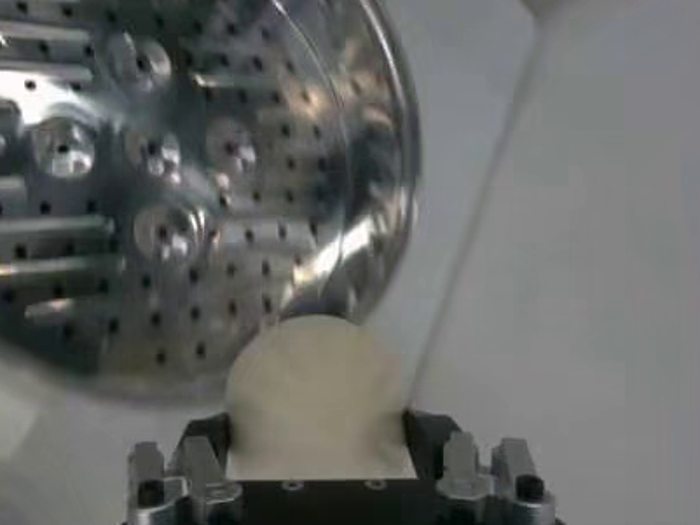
If you stretched a string from the surface at [557, 187] straight to the surface at [566, 140], how long would it be? Use cm. Roughly is fine. Tell me briefly.
It's about 7 cm.

is the camera less than 20 cm away from the surface at [271, 311]
Nope.

Is the surface at [566, 140] less than 40 cm from the camera?
Nope.

Is the surface at [156, 96] more than 25 cm from where the picture was taken?
Yep.

Could you check if the surface at [163, 91] is closer to the camera than 60 cm?
Yep.

